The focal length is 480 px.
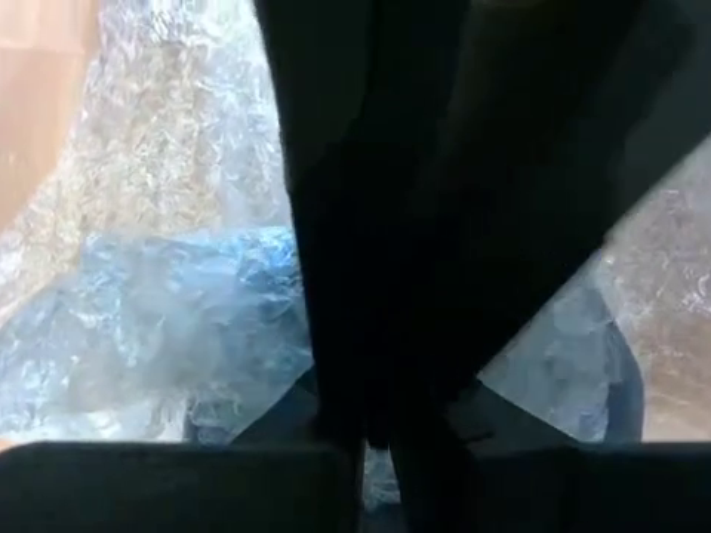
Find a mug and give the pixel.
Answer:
[624, 388]

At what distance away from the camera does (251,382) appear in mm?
172

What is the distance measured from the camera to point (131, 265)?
177mm

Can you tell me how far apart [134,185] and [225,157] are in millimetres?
36

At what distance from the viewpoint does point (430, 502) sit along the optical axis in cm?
7.0

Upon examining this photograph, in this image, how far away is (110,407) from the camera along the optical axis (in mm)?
172

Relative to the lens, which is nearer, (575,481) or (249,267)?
(575,481)

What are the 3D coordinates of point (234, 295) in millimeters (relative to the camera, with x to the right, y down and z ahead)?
(-44, 11, 174)

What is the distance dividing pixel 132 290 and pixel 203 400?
0.05m

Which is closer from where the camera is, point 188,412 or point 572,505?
point 572,505

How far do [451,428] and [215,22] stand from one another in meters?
0.17

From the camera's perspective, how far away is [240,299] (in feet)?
0.57

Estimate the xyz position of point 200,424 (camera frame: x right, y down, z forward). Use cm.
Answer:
(-5.6, 5.7, 17.0)

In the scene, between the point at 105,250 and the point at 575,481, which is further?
the point at 105,250

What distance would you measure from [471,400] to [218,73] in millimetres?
153

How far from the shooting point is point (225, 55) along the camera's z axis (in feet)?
0.57

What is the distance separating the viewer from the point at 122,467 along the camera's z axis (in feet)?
0.11

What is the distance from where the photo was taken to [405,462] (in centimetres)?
8.3
